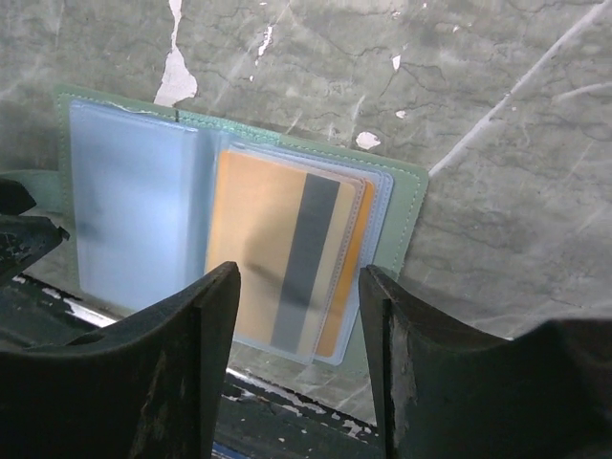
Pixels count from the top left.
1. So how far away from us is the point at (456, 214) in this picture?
Estimated at 5.7 inches.
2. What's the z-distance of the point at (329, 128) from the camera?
Somewhere near 5.7 inches.
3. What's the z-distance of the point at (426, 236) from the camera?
Somewhere near 5.9 inches.
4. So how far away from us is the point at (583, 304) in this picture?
About 5.8 inches from the camera.
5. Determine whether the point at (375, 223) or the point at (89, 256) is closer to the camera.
Closer: the point at (375, 223)
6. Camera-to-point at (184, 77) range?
It's about 5.9 inches away.
